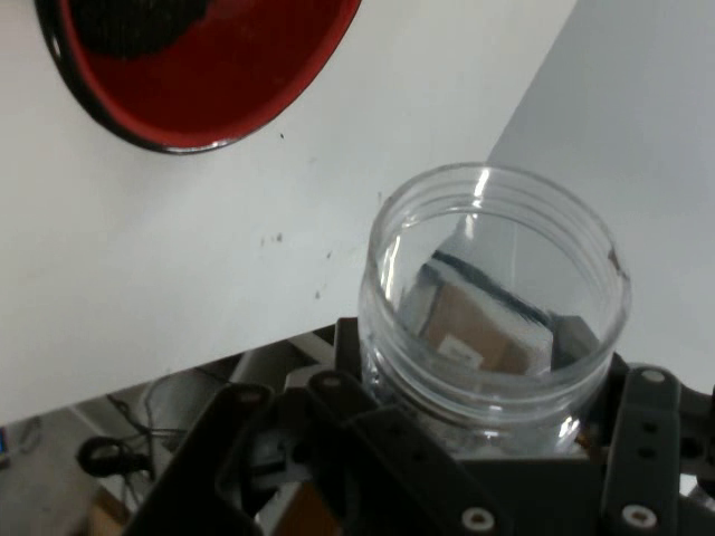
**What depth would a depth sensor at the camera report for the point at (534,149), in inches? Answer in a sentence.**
The point at (534,149) sits about 44.1 in away.

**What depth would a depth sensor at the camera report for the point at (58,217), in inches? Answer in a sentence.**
The point at (58,217) sits about 11.6 in away.

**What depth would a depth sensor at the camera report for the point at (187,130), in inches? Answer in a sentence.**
The point at (187,130) sits about 9.5 in away.

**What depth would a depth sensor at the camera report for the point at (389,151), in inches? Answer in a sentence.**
The point at (389,151) sits about 21.5 in away.

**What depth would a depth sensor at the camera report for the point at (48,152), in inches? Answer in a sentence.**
The point at (48,152) sits about 10.7 in away.

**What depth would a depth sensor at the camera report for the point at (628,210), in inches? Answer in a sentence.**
The point at (628,210) sits about 41.7 in away.

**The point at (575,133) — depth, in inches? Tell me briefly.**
42.8 in or so.

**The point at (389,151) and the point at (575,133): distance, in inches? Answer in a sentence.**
It's about 25.2 in.

